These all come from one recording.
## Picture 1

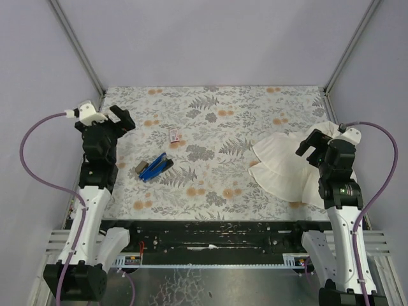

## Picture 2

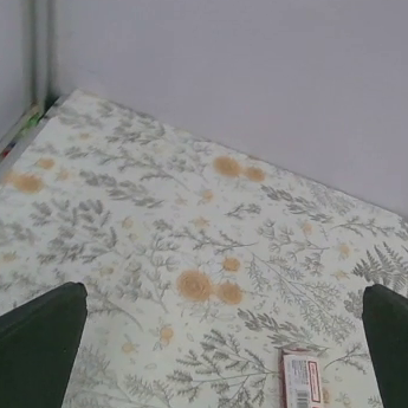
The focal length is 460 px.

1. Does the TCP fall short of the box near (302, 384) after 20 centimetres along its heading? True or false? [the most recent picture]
False.
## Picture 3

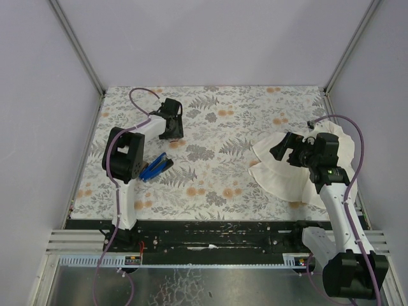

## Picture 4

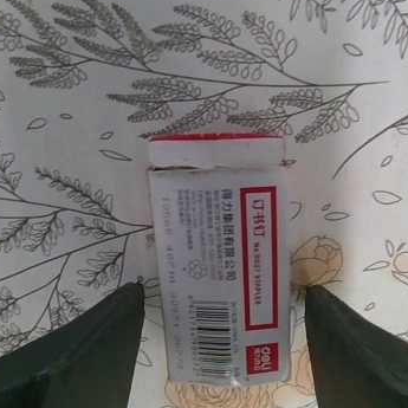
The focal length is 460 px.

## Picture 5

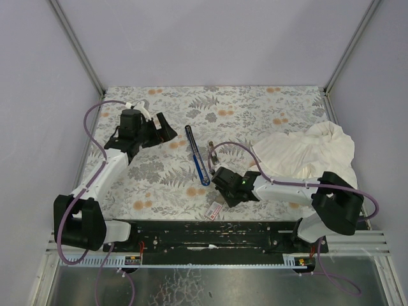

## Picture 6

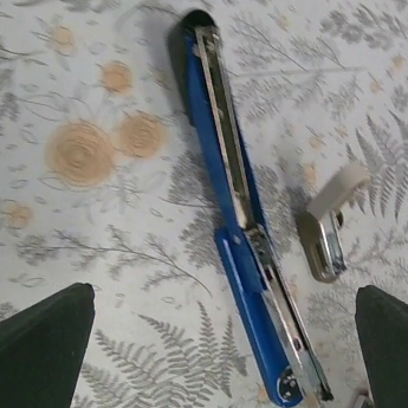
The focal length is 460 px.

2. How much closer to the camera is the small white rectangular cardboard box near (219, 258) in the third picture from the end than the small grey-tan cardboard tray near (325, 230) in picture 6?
22.2 centimetres.
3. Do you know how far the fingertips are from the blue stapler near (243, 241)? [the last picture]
16.4 centimetres.
